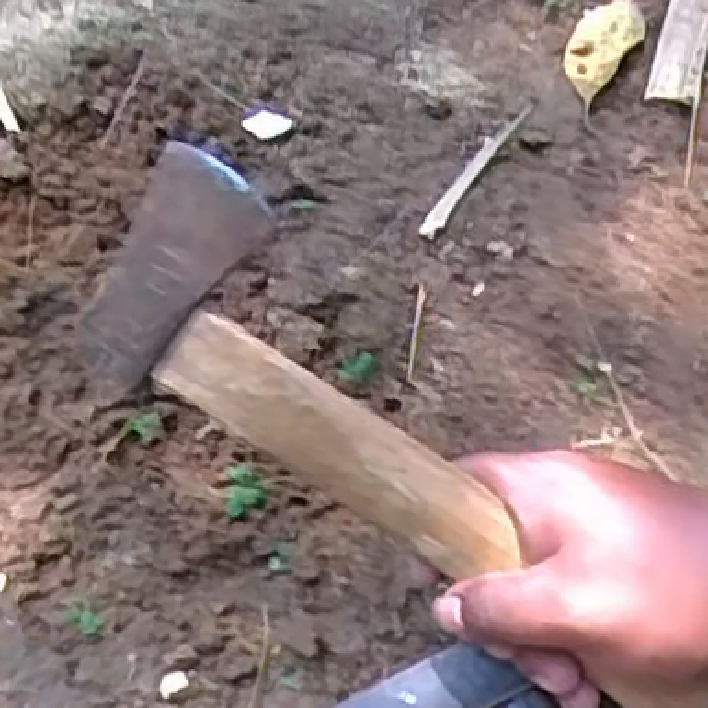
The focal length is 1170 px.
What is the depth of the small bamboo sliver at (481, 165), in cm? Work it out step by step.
Edge pixels: (525, 106), (424, 240)
Physical size ≈ 8.6 cm
Size in the image = √((525 − 424)² + (240 − 106)²) = 168 px
Distance from the camera = focal length × physical size / size in the image = 1170 × 8.6 / 168 = 59.9 cm
